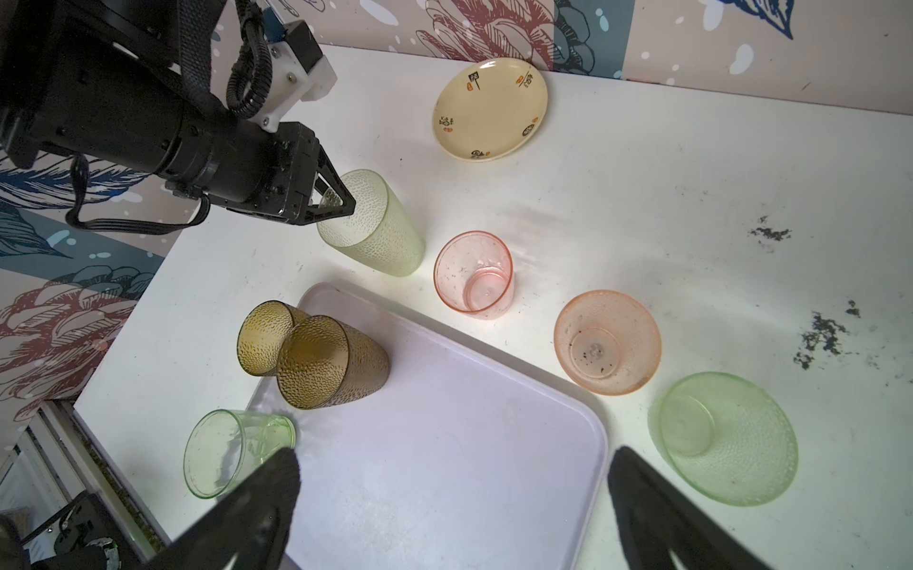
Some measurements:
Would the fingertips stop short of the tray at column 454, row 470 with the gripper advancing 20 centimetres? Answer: Nope.
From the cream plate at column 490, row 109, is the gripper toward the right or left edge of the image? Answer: Left.
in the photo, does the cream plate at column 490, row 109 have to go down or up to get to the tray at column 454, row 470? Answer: Down.
